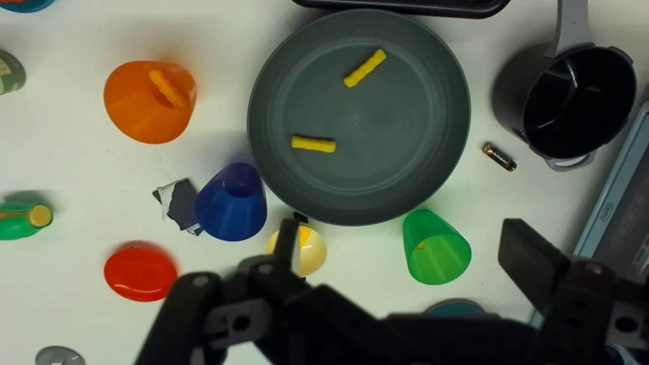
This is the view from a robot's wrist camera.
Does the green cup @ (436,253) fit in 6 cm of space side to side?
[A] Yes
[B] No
B
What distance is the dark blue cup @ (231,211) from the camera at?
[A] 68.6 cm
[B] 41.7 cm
B
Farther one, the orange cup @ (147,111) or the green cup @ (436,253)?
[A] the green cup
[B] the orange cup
A
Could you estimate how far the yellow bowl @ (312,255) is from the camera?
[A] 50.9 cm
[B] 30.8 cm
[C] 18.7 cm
A
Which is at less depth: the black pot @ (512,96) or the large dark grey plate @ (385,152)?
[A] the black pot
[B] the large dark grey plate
A
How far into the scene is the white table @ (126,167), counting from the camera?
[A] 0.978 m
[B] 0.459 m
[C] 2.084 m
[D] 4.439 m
B
